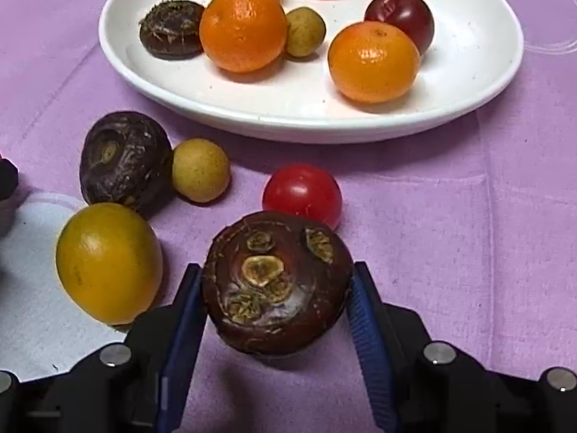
If the photo were flipped upside down, which of the red tomato at <302, 189> or the dark fruit at <275, 278> would end up nearer the bottom edge? Format: JSON
Answer:
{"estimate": "the red tomato"}
To narrow the gap between the dark fruit at <275, 278> and the yellow fruit at <108, 251> by nudging only the yellow fruit at <108, 251>, which side of the yellow fruit at <108, 251> do you touch, left or right, in the camera's view? Format: JSON
Answer:
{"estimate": "left"}
Which way should the yellow fruit at <108, 251> slide to reach the nearer side edge of the photo, right or left? Format: JSON
Answer:
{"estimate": "left"}
